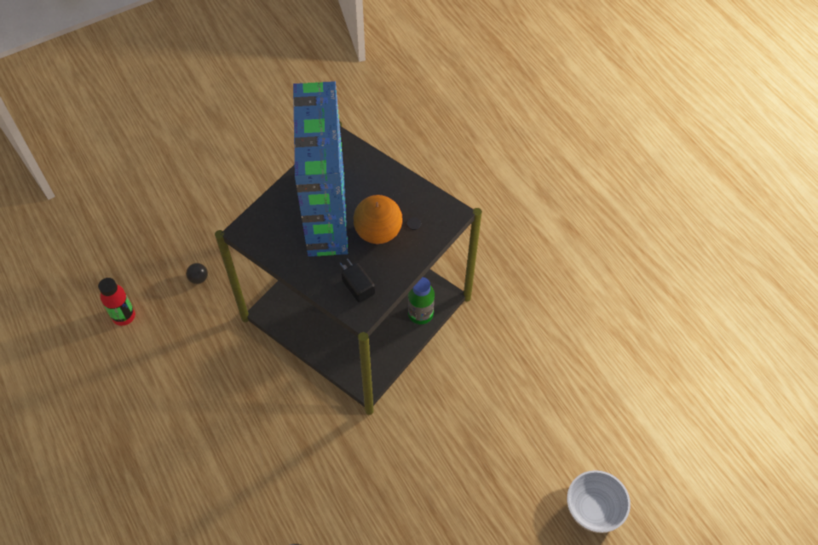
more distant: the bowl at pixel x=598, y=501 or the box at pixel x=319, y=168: bowl
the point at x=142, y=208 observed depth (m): 1.79
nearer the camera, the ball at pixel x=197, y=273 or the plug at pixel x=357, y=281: plug
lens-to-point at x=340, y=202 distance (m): 1.29
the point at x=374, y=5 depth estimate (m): 2.09
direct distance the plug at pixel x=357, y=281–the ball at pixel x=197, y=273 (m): 0.45
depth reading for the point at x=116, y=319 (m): 1.64
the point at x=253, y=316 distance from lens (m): 1.65
